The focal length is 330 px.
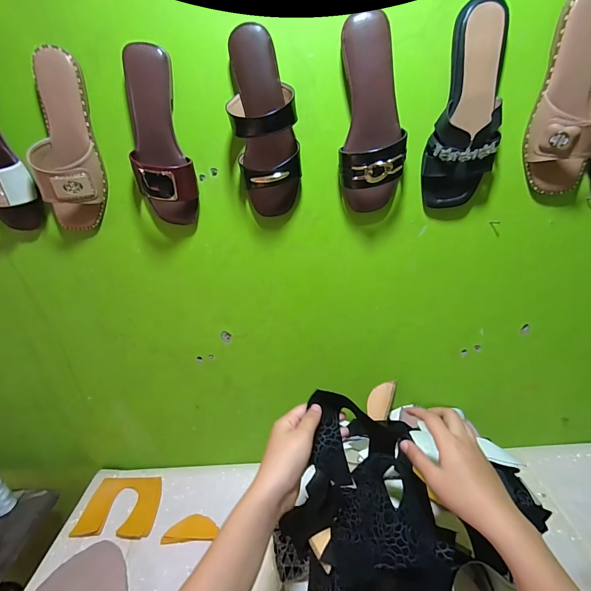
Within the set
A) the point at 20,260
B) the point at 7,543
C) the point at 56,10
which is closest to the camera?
the point at 56,10

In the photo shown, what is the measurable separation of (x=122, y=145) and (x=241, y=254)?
0.776ft

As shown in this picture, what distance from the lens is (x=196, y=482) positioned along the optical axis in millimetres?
738

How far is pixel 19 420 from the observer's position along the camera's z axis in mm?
753

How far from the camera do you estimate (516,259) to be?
1.872 ft

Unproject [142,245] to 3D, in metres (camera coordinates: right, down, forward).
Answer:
(-0.261, -0.085, 0.568)

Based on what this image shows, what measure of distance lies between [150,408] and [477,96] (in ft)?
2.629

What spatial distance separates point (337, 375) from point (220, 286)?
290 millimetres

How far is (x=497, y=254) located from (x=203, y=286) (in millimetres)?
510

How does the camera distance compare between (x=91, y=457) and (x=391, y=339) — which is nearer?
(x=391, y=339)

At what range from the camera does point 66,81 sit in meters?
0.446

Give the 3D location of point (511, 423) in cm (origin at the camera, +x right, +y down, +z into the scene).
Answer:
(45.4, 27.0, 70.1)

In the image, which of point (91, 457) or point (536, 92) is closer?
point (536, 92)

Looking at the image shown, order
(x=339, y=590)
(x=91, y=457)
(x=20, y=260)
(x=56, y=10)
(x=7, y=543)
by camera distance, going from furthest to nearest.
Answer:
(x=91, y=457), (x=7, y=543), (x=20, y=260), (x=56, y=10), (x=339, y=590)

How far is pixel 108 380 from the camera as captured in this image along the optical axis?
2.275 feet

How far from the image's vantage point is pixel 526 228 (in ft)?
1.779

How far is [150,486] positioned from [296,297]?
0.537m

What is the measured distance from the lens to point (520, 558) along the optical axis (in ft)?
0.928

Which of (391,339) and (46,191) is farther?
(391,339)

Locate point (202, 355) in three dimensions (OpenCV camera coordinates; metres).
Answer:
(-0.183, 0.119, 0.659)

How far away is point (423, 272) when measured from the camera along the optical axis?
579mm

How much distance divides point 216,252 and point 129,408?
413mm

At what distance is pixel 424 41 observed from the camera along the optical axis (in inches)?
17.68
